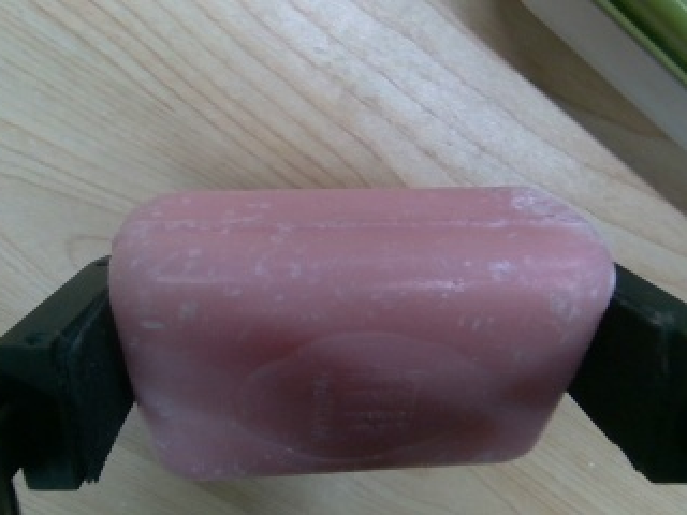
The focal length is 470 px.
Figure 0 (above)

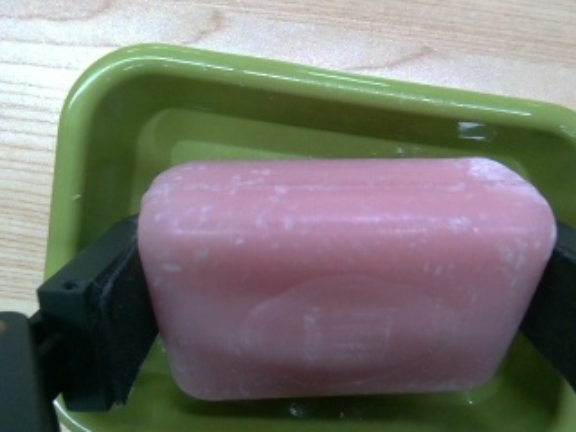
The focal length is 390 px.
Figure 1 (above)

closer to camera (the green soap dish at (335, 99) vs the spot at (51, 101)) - the green soap dish at (335, 99)
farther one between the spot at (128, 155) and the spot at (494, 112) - the spot at (128, 155)
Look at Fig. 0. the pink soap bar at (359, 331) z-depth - 6 centimetres
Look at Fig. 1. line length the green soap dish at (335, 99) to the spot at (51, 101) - 9 centimetres
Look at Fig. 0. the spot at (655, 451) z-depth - 7 centimetres
